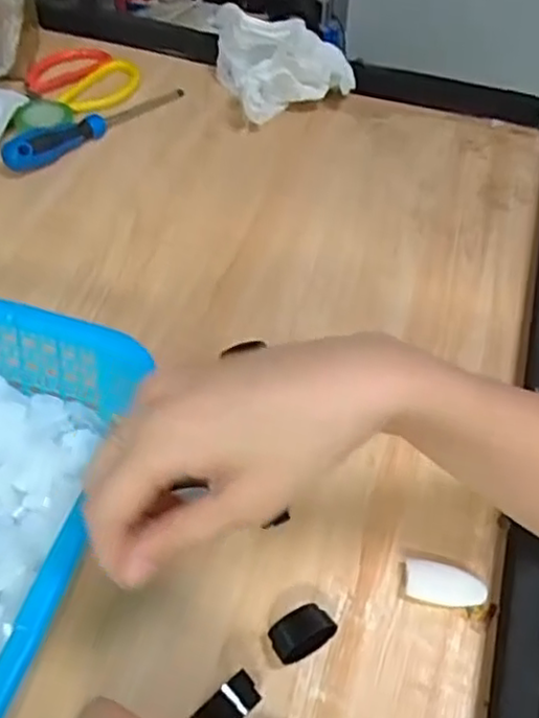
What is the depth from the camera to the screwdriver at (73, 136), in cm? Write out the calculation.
Opposite edges: (0, 156), (184, 95)
Actual span parallel to the image plane ≈ 17.7 cm
Span in pixels = sqrt((184 - 0)^2 + (156 - 95)^2) = 194 px
Focal length ≈ 710 px
Distance = focal length * actual span / span in pixels = 710 * 17.7 / 194 = 64.8 cm
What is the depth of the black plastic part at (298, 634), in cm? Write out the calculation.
Opposite edges: (273, 652), (328, 614)
Actual span parallel to the image plane ≈ 3.5 cm
Span in pixels = sqrt((328 - 273)^2 + (652 - 614)^2) = 67 px
Distance = focal length * actual span / span in pixels = 710 * 3.5 / 67 = 37.1 cm
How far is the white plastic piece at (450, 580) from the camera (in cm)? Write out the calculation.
Opposite edges: (403, 577), (487, 593)
Actual span parallel to the image plane ≈ 4.8 cm
Span in pixels = sqrt((487 - 403)^2 + (593 - 577)^2) = 86 px
Distance = focal length * actual span / span in pixels = 710 * 4.8 / 86 = 39.6 cm
